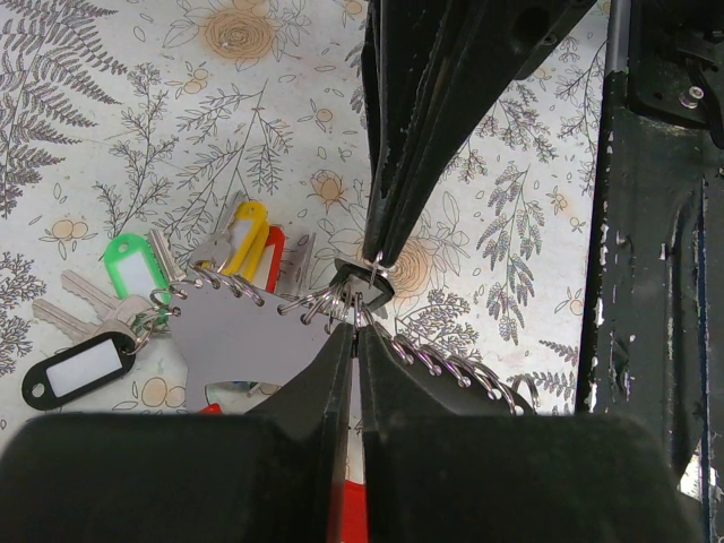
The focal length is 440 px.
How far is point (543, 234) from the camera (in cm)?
24.8
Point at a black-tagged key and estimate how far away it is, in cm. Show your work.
Pixel: (84, 368)
Opposite edges: (69, 348), (90, 392)
Size in pixels = sqrt((90 - 69)^2 + (392 - 348)^2) = 49 px
Actual size ≈ 2.2 cm
Depth = focal length * actual size / size in pixels = 440 * 2.2 / 49 = 19.8 cm
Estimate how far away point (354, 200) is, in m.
0.239
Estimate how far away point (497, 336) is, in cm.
22.5
